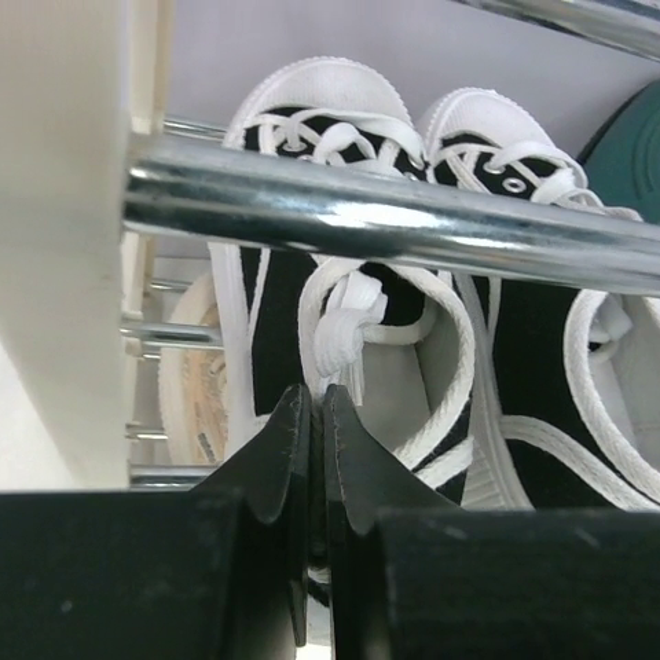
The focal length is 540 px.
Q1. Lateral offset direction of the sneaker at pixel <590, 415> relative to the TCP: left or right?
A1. Right

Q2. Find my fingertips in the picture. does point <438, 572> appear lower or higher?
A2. Lower

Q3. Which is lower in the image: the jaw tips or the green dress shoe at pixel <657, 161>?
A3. The jaw tips

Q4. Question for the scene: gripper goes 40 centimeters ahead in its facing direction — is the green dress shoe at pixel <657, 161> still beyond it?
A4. Nope

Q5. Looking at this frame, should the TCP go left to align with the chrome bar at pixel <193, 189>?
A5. Yep

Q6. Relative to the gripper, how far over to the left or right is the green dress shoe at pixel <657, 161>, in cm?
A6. 18.0 centimeters to the right

